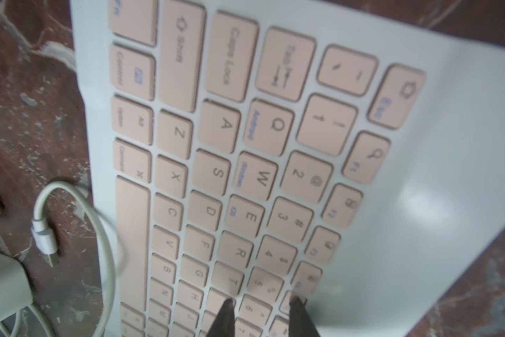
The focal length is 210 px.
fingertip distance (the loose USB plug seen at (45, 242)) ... 142 mm
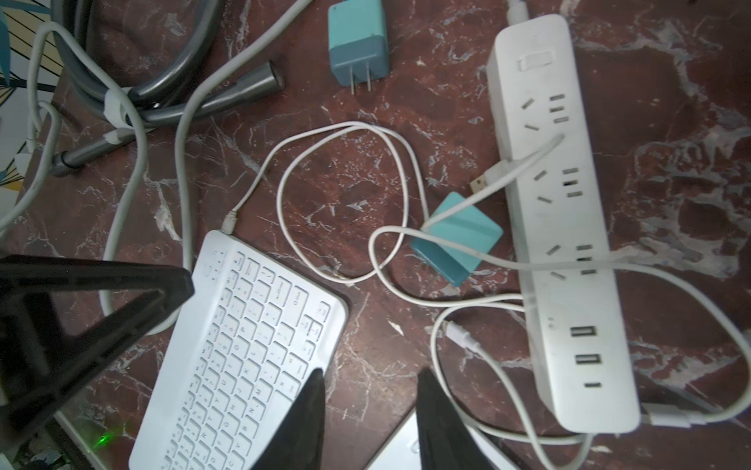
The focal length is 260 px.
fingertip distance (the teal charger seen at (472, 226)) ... 109 mm
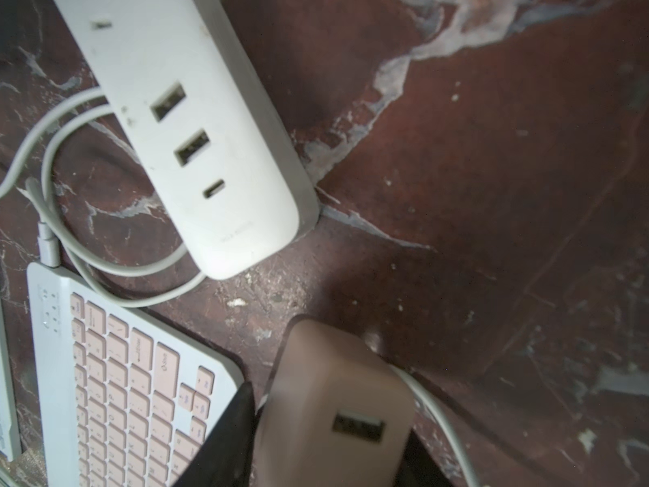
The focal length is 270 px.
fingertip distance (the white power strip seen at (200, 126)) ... 89 mm
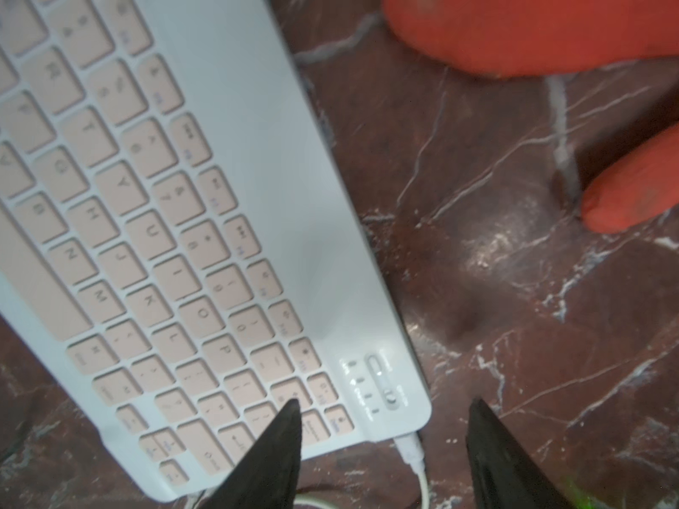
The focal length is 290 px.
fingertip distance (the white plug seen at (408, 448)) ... 52 mm
